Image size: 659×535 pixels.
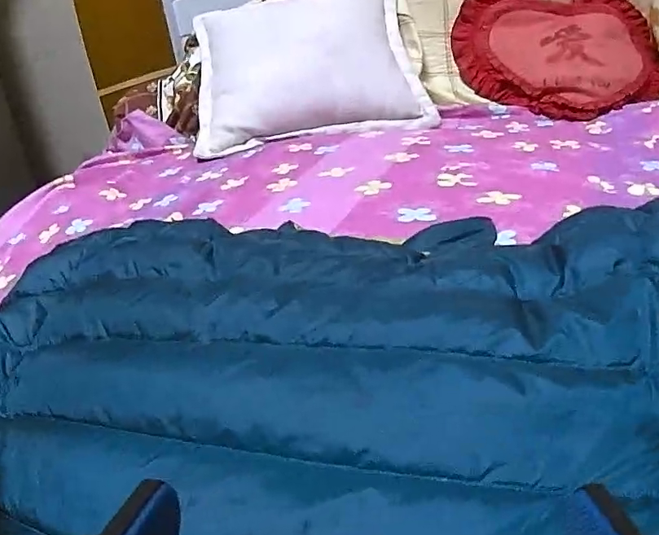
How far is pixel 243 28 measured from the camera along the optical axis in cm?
91.3

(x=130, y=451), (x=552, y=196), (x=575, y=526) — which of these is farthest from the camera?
(x=552, y=196)

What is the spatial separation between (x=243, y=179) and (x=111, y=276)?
42.2 cm

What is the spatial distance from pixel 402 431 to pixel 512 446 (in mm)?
39

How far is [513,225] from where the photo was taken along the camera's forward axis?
45.3 centimetres

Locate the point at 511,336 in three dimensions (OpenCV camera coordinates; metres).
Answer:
(0.072, 0.026, 0.187)

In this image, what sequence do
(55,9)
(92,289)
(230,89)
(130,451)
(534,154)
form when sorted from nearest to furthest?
(130,451) → (92,289) → (534,154) → (230,89) → (55,9)

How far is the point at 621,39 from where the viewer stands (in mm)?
852

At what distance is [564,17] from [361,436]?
3.448 feet

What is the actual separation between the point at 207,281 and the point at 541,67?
2.899ft

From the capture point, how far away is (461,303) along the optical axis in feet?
0.678

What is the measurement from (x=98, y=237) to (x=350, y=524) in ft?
1.053

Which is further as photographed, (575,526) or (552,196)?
(552,196)

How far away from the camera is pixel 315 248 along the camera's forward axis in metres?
0.280

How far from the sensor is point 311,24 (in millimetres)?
877

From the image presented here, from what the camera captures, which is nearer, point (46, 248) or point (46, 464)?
point (46, 464)

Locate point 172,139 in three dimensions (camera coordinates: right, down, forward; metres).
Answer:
(-0.327, -0.273, 0.987)

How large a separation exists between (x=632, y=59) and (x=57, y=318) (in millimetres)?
1078

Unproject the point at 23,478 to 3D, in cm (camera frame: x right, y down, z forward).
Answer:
(-14.1, 8.8, 18.0)

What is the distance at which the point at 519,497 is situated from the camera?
5.51 inches

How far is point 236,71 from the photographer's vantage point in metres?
0.880

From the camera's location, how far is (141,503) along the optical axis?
0.310 ft

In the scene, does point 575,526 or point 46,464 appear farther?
point 46,464
